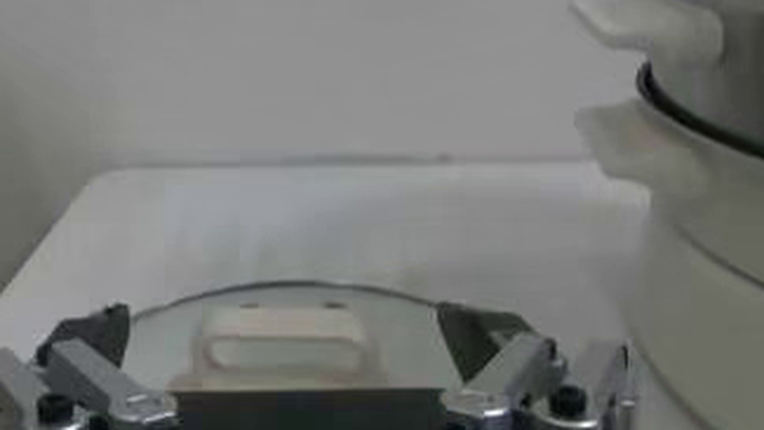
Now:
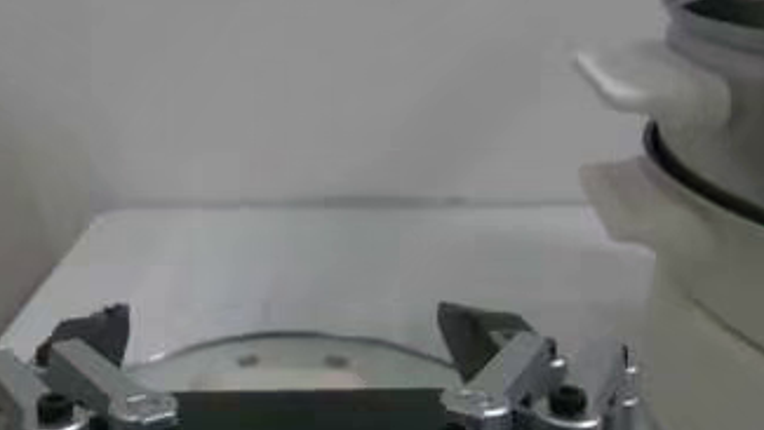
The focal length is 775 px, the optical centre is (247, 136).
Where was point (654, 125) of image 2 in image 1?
[648, 68]
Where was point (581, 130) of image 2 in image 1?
[575, 86]
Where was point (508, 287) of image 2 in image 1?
[503, 238]
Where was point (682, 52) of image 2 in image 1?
out of view
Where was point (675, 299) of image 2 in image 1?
[668, 238]
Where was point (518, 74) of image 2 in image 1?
[513, 30]
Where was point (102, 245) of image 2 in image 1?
[100, 204]
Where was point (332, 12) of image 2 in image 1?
out of view
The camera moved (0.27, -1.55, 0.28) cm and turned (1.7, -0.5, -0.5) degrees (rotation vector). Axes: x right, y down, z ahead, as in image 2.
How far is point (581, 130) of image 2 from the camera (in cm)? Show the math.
Same point in image 1: (575, 86)
Lens distortion: small
Without the rotation = (575, 86) rotated by (-1.7, 0.5, 0.5) degrees = (583, 112)
Shift in y = 112 - 130 = -18 px
Pixels from centre = 112 - 136 = -24 px
Depth = (focal length · move down - pixels from centre · move ahead) / shift = (775 · (-1.55) - (-24) · 0.28) / (-18) = (-1201.25 - (-6.72)) / (-18) = -1194.53 / (-18) = 66.4 cm
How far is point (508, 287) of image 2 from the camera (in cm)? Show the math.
Same point in image 1: (503, 238)
Lens distortion: small
Without the rotation = (503, 238) rotated by (-1.7, 0.5, 0.5) degrees = (511, 264)
Shift in y = 264 - 287 = -23 px
Pixels from centre = 264 - 136 = 128 px
Depth = (focal length · move down - pixels from centre · move ahead) / shift = (775 · (-1.55) - 128 · 0.28) / (-23) = (-1201.25 - 35.84) / (-23) = -1237.09 / (-23) = 53.8 cm
